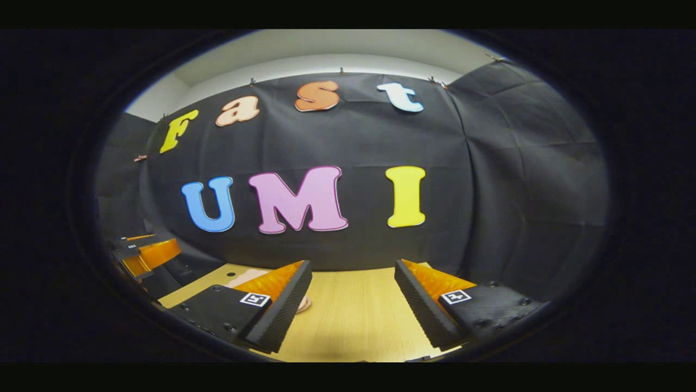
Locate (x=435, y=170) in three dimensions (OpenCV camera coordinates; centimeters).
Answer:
(36.8, -18.7, 60.7)

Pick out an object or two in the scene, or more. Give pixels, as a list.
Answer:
- suitcase [244, 277]

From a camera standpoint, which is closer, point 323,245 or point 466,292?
point 466,292

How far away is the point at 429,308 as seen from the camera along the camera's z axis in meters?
0.06

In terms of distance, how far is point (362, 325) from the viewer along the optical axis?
1.228ft

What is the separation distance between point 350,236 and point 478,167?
2.373 ft

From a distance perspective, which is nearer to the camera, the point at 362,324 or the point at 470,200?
the point at 362,324

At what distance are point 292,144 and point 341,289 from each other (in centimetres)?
68.0

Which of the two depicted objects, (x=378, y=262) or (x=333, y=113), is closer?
(x=333, y=113)

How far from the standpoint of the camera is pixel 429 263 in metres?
0.72

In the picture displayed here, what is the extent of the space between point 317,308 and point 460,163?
3.039ft

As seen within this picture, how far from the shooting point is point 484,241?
583 mm

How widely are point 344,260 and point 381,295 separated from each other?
0.787 feet

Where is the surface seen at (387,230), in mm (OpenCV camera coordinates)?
(158, 96, 655)

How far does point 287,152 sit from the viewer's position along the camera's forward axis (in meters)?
0.56

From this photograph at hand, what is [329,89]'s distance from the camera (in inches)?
20.08

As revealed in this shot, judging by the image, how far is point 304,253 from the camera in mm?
664

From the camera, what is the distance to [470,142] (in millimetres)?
563
